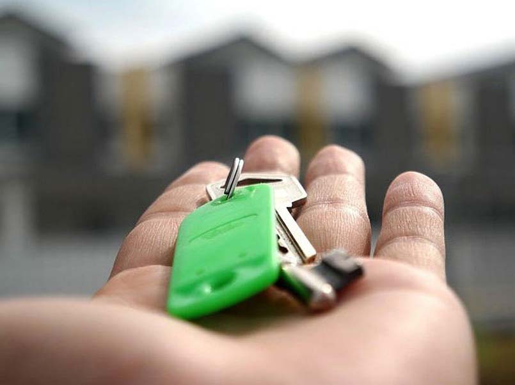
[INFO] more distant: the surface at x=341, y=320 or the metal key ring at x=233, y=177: metal key ring at x=233, y=177
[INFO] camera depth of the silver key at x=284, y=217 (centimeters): 32.5
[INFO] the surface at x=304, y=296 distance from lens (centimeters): 27.0
